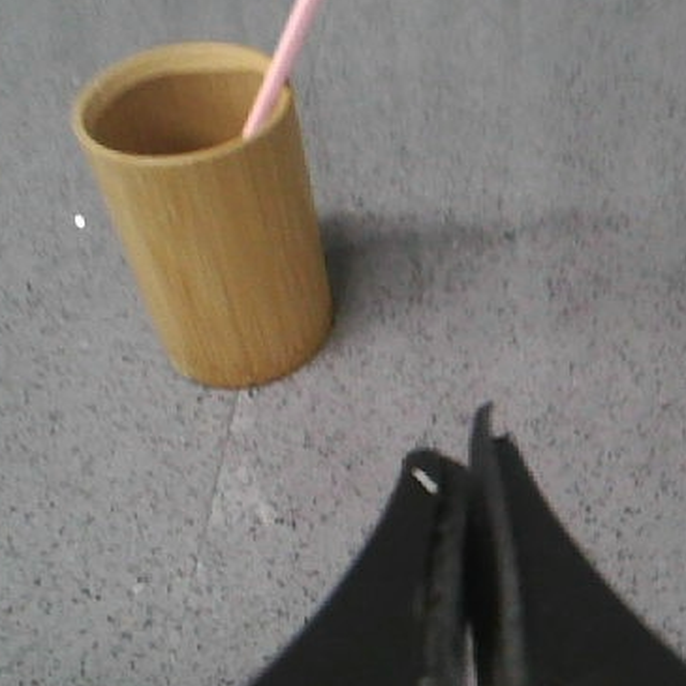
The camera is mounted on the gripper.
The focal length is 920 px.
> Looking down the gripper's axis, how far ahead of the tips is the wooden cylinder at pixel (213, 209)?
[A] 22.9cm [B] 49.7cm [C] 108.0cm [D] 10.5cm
A
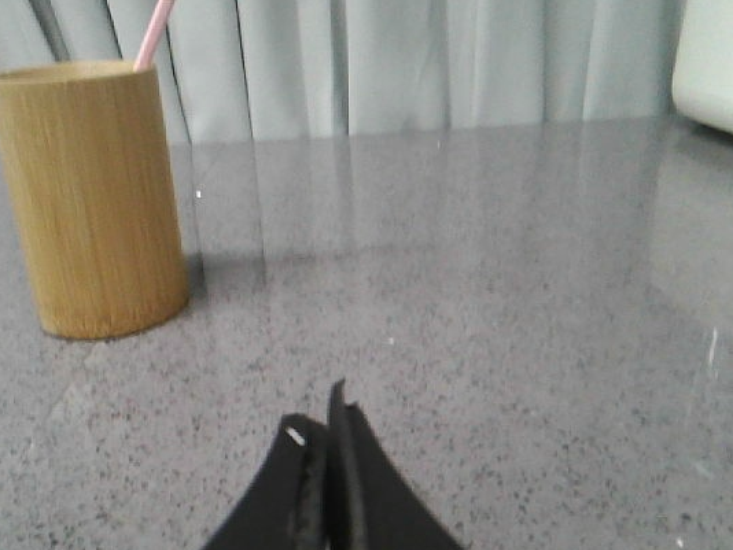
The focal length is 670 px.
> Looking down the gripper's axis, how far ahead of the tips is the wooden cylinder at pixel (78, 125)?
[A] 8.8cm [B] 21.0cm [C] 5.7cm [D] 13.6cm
B
